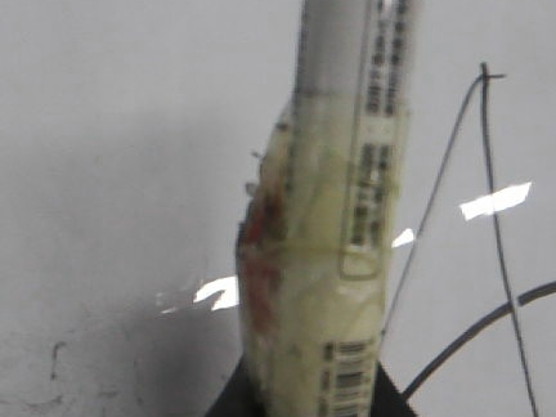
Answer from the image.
What's the z-distance of the taped marker at (328, 252) from the camera?
[a] 0.068 m [b] 0.125 m
Answer: a
From the camera, how far is the spot at pixel (538, 309)?
[a] 0.092 m [b] 0.180 m
Answer: b
Which is closer to the camera if you compare the spot at pixel (463, 346) and the spot at pixel (52, 192)?
[a] the spot at pixel (463, 346) [b] the spot at pixel (52, 192)
Answer: b
The spot at pixel (406, 205) or the spot at pixel (340, 308): which one is nearer the camera?
[a] the spot at pixel (340, 308) [b] the spot at pixel (406, 205)
Answer: a
How far do you reckon the spot at pixel (183, 173) is from the taped marker at (328, 252)?
[a] 0.075 m [b] 0.152 m
Answer: a
